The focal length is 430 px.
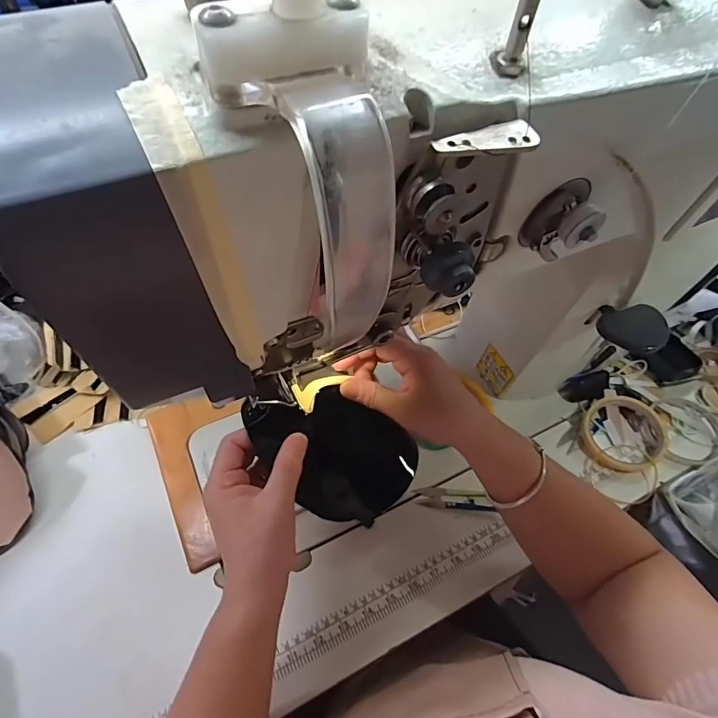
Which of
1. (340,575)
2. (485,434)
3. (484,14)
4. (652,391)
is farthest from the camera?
(652,391)

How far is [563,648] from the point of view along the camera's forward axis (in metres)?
0.564

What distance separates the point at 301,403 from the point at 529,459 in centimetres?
19.0

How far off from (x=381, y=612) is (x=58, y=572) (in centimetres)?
32.4

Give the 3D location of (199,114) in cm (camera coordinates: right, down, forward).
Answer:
(-4.7, -7.2, 12.9)

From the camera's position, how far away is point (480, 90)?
15.8 cm

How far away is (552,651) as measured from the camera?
1.865ft

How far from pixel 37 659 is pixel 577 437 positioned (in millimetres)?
595

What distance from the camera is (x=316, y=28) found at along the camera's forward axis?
119 millimetres

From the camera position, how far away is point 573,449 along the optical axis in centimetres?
52.3

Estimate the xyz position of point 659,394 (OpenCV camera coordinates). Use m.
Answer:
(0.378, 0.045, 0.546)

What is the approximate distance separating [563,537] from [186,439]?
40.2 centimetres

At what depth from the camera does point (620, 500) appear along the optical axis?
0.481 m

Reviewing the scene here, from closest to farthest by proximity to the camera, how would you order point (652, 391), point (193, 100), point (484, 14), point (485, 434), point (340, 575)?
point (193, 100) → point (484, 14) → point (485, 434) → point (340, 575) → point (652, 391)

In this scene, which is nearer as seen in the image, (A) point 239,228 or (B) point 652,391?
(A) point 239,228

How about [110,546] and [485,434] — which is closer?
[485,434]

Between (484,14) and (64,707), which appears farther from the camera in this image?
(64,707)

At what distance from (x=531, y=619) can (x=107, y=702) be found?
0.501m

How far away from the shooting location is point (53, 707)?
0.368m

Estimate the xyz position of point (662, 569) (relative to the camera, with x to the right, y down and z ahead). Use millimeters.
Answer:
(235, 163, 335)

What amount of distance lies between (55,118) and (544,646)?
0.717 meters

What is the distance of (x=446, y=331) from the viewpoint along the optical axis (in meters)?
0.597

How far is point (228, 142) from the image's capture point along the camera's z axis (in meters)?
0.129
